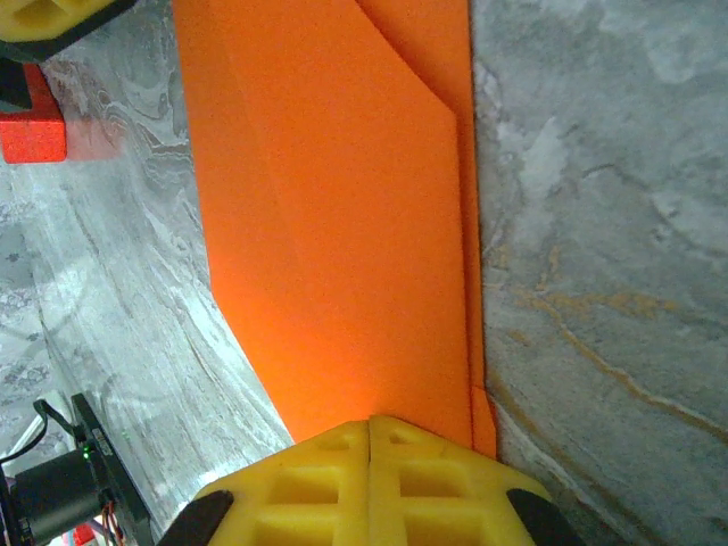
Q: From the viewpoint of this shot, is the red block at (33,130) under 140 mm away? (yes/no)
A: No
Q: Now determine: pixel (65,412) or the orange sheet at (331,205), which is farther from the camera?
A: Pixel (65,412)
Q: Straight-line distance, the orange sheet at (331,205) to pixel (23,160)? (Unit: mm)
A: 257 mm
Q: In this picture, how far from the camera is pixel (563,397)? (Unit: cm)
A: 6.2 cm
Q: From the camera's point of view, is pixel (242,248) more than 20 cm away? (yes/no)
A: No
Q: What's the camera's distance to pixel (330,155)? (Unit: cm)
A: 8.1 cm
